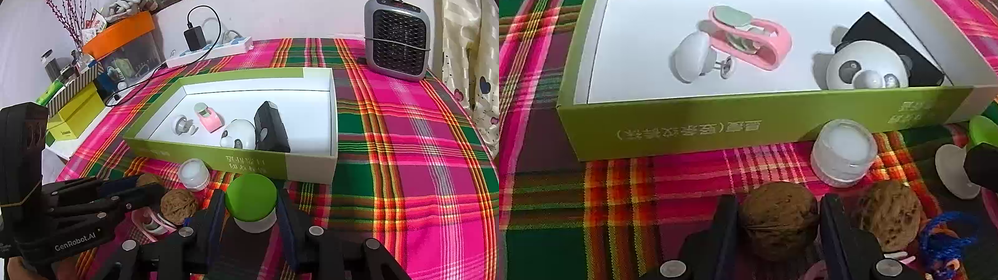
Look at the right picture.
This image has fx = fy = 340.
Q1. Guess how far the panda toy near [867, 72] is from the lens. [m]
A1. It's about 0.170 meters away.

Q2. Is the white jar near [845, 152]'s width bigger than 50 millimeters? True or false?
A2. False.

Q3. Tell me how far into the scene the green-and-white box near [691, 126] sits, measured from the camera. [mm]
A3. Approximately 131 millimeters.

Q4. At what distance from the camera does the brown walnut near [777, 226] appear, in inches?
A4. It's about 4.2 inches away.

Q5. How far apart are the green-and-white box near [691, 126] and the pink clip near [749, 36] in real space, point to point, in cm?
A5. Looks like 7.0 centimeters.

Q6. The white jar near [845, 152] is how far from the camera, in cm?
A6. I'd estimate 14.1 centimeters.

